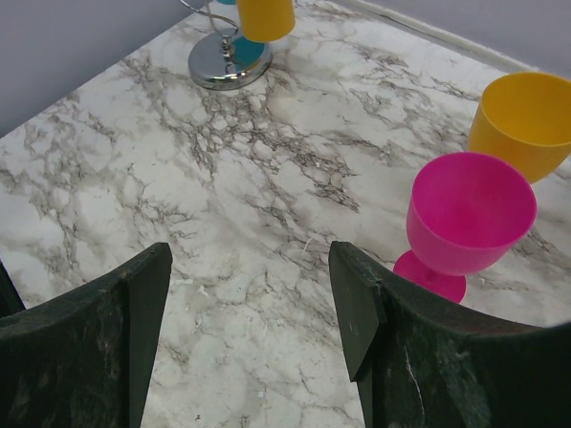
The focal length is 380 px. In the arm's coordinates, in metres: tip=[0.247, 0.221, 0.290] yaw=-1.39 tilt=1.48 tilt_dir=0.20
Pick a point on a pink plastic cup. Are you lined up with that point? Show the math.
Pink plastic cup: at (472, 203)
Spot straight below the gripper: (300, 375)
Error right in the image ≈ 0.162 m
Error up in the image ≈ 0.109 m
Image right, in the arm's axes = (cos(yaw), sin(yaw)) = (cos(-1.39), sin(-1.39)) = (0.180, -0.984)
Image up, in the arm's axes = (-sin(yaw), cos(yaw)) = (0.984, 0.180)
Move = error right × image right + error up × image up = 0.162 × (0.180, -0.984) + 0.109 × (0.984, 0.180) = (0.136, -0.140) m
Target = tip + move = (0.247, 0.221) + (0.136, -0.140) = (0.383, 0.081) m
Distance to move = √(0.136² + (-0.140)²) = 0.195 m
Lined up (within 0.02 m)? 0.195 ≥ 0.02, so no
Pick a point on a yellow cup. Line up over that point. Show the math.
Yellow cup: at (520, 126)
Spot straight below the gripper: (300, 375)
Error right in the image ≈ 0.223 m
Error up in the image ≈ 0.178 m
Image right, in the arm's axes = (cos(yaw), sin(yaw)) = (cos(-1.39), sin(-1.39)) = (0.180, -0.984)
Image up, in the arm's axes = (-sin(yaw), cos(yaw)) = (0.984, 0.180)
Move = error right × image right + error up × image up = 0.223 × (0.180, -0.984) + 0.178 × (0.984, 0.180) = (0.215, -0.187) m
Target = tip + move = (0.247, 0.221) + (0.215, -0.187) = (0.462, 0.034) m
Distance to move = √(0.215² + (-0.187)²) = 0.285 m
Lined up to begin with (within 0.02 m)? 0.285 ≥ 0.02, so no
